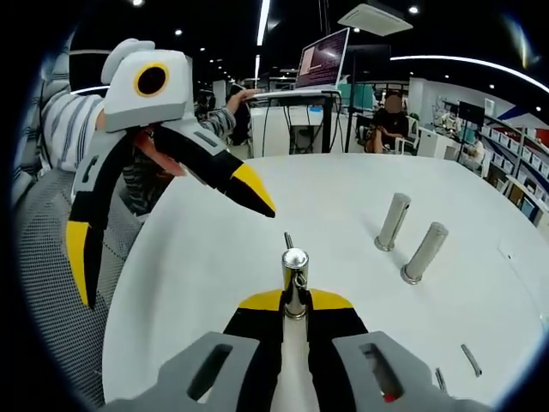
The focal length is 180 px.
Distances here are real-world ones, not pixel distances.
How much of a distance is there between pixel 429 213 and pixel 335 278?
22.2 cm

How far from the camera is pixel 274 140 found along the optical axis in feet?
5.149

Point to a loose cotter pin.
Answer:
(469, 360)

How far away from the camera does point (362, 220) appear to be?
0.227 metres

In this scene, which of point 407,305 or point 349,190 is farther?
point 349,190

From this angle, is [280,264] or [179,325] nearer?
[179,325]

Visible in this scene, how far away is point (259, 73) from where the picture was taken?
4.057 metres

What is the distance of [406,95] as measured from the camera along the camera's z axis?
3.775m

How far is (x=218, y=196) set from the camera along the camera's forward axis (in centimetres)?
27.9

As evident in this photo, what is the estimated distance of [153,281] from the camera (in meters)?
0.140

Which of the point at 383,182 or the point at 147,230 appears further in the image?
the point at 383,182

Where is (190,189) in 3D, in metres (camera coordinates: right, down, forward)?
(-0.179, -0.039, 0.305)

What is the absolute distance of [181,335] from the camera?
0.101m

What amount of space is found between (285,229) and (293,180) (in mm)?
136

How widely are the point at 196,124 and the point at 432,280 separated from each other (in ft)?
0.951

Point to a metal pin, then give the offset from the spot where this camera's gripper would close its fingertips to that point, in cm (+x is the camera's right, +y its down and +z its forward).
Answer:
(294, 270), offset (0.0, -2.9, -3.2)

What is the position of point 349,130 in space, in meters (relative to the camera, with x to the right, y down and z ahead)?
(0.620, -0.784, 1.586)

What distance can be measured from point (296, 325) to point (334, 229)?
4.92 inches

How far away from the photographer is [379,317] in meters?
0.117
